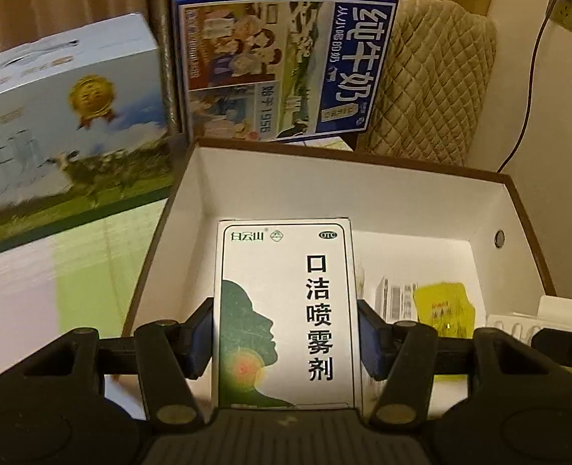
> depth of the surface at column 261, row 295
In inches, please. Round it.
5 inches
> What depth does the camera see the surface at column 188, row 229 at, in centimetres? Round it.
37 centimetres
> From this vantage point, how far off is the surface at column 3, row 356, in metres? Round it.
0.30 metres
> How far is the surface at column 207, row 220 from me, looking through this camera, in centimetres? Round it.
44 centimetres
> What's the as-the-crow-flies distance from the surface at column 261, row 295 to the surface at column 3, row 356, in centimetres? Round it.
35 centimetres
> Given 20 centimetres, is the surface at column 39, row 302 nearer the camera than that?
no
